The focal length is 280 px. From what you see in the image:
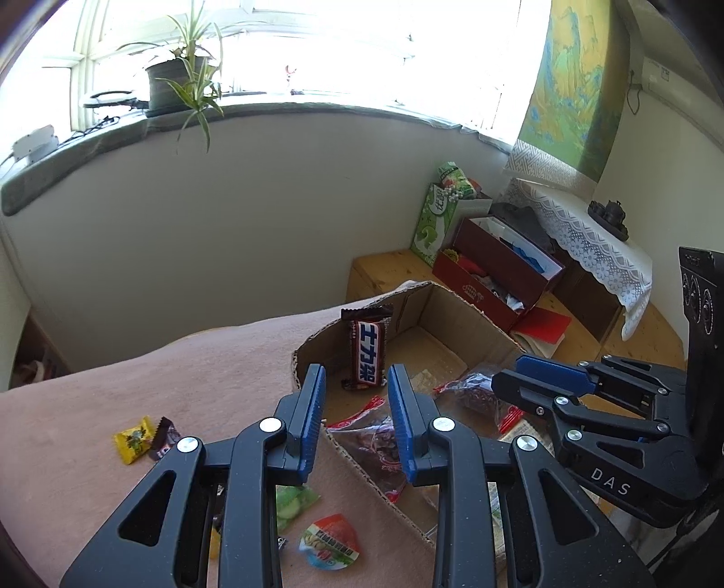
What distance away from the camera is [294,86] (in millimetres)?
953

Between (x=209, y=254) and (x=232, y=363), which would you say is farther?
(x=209, y=254)

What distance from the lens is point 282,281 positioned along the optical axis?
0.74m

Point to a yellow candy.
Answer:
(132, 439)

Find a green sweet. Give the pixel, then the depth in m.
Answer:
[294,502], 0.157 m

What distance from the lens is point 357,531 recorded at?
0.15 meters

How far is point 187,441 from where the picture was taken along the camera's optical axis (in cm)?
6.5

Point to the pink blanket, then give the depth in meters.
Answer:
[159,376], 0.209 meters

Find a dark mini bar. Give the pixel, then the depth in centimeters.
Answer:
(163, 441), 15.6 centimeters

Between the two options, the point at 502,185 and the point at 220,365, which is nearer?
the point at 220,365

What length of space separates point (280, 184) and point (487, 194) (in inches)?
29.92

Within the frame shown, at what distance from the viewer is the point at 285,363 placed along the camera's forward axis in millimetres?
249

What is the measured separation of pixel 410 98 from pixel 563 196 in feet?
3.22

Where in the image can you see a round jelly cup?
(331,541)

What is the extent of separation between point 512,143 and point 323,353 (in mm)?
993

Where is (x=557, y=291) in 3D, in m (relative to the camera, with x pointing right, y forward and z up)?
(0.993, 1.122, 0.048)

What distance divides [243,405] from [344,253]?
62.5 centimetres

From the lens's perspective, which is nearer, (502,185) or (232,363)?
(232,363)

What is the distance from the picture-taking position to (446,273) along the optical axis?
0.78 metres

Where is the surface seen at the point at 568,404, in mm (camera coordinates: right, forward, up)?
(102, 98, -50)

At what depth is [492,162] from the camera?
31.83 inches

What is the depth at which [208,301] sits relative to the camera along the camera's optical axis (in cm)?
65.0
